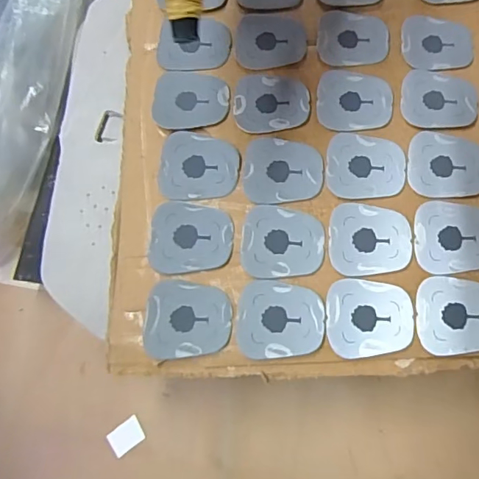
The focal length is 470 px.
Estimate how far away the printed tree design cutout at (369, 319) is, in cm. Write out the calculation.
Edges: (326, 320), (414, 320)
Physical size: about 3.9 cm
Size in pixels = 414 - 326 = 88 px
Distance from the camera = focal length * physical size / size in pixels = 470 * 3.9 / 88 = 20.8 cm
